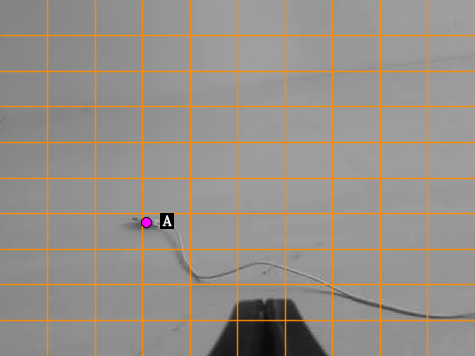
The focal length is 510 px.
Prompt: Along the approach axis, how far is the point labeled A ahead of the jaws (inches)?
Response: 12.9 in

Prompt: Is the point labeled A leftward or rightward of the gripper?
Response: left

